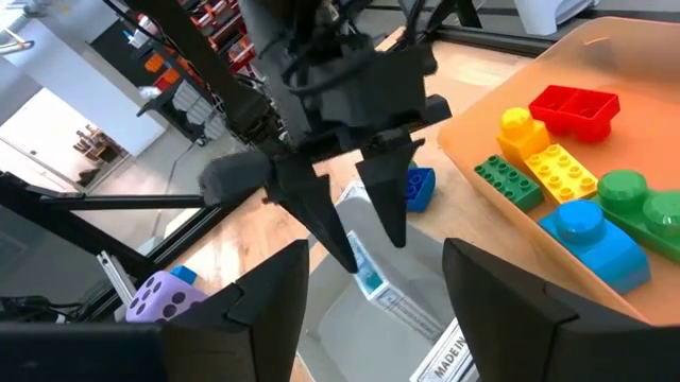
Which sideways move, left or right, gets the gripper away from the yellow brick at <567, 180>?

left

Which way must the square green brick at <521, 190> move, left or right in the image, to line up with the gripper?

left

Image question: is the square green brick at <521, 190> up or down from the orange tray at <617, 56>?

down

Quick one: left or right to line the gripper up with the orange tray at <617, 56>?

right

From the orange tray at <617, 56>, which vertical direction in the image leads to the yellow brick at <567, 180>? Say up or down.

down

